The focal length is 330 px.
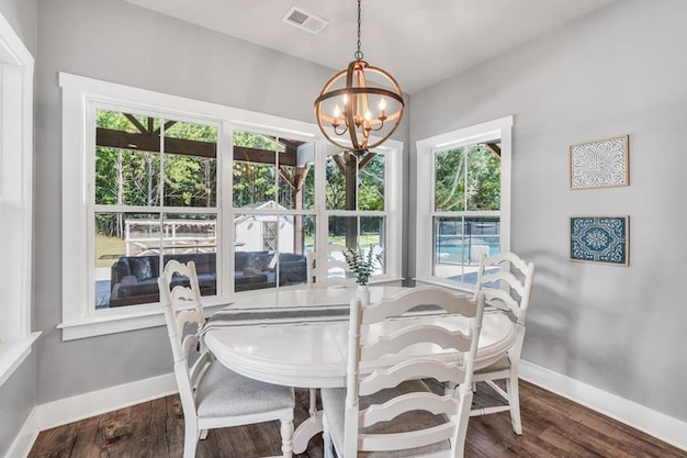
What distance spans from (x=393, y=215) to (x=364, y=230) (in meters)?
0.39

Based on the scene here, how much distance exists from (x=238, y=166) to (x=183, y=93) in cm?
66

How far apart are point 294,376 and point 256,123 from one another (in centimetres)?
219

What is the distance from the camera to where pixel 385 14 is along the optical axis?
2363mm

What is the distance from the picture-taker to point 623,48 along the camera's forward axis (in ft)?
7.09

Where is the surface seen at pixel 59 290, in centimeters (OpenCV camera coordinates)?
(-179, 39, 206)

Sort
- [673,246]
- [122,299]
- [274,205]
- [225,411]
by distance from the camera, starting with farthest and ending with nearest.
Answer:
[274,205], [122,299], [673,246], [225,411]

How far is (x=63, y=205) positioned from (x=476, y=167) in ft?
10.9

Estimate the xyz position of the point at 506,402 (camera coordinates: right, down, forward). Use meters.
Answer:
(1.17, 1.25, 2.35)

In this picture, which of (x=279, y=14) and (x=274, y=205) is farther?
(x=274, y=205)

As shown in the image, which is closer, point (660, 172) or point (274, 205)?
point (660, 172)

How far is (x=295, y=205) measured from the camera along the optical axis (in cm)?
307

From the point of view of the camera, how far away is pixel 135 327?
2.30m

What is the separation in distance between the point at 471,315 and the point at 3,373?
2028mm

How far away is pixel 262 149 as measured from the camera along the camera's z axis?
9.52ft

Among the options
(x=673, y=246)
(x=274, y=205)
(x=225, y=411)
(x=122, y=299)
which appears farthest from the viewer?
(x=274, y=205)

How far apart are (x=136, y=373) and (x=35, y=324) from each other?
27.0 inches

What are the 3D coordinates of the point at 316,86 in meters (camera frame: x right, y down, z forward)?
(-0.26, -1.37, 3.13)

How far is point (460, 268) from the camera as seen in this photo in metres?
3.39

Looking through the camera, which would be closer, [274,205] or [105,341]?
[105,341]

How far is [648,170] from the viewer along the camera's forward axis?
2061 mm

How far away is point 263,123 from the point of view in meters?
2.82

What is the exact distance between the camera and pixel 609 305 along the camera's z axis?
88.5 inches
